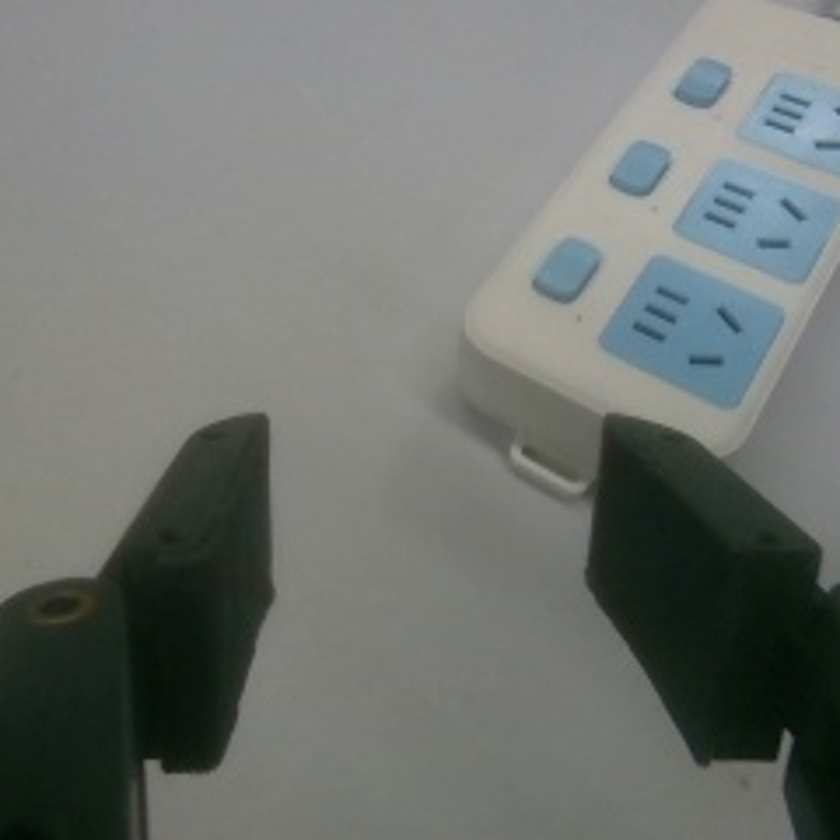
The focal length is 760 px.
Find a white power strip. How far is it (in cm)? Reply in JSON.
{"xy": [638, 313], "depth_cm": 18.3}
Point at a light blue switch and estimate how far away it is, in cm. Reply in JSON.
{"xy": [572, 264], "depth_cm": 19.0}
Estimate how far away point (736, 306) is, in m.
0.183
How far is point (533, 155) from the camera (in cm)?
25.5
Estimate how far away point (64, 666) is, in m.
0.060
